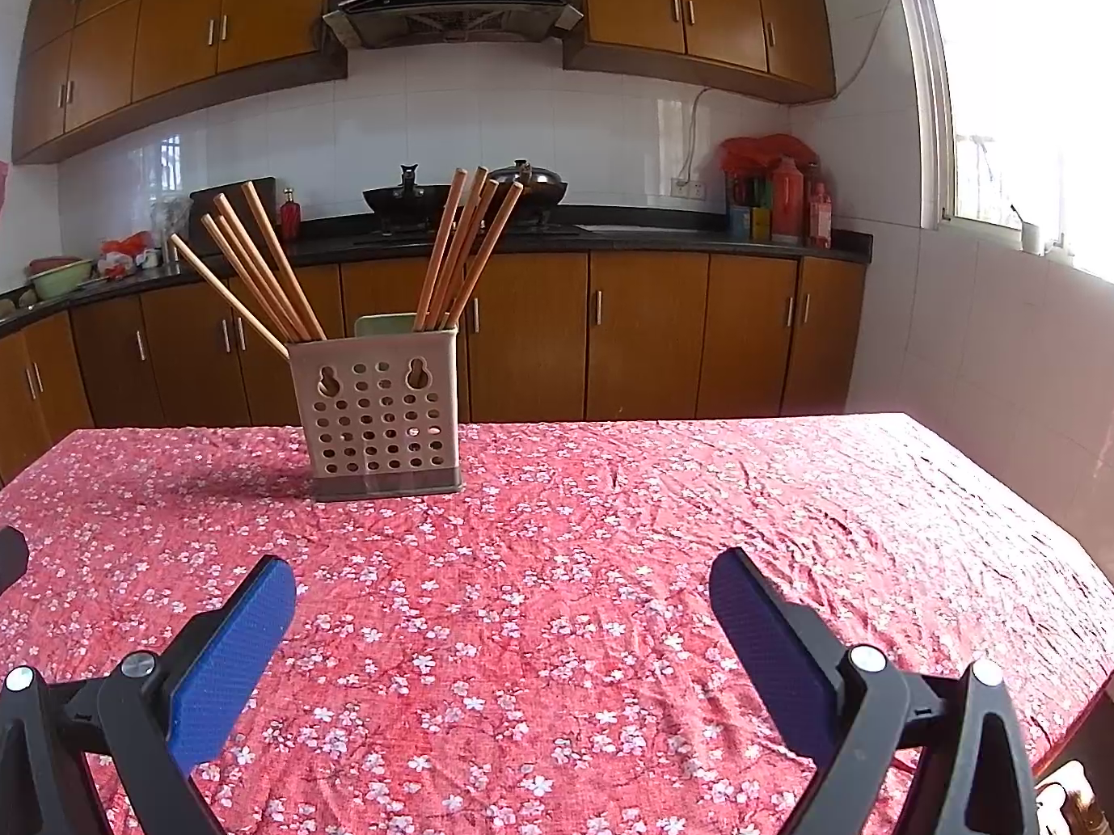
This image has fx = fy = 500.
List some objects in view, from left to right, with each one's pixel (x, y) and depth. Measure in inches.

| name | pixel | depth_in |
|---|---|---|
| black cutting board | [204, 201] | 67.3 |
| wooden chopstick | [216, 229] | 11.0 |
| red bottle | [290, 213] | 69.7 |
| beige plastic utensil holder | [378, 411] | 15.3 |
| black wok | [409, 204] | 60.0 |
| wooden chopstick | [455, 267] | 13.4 |
| black wok | [544, 188] | 61.1 |
| red plastic bag | [744, 156] | 69.2 |
| red bottle | [787, 206] | 63.8 |

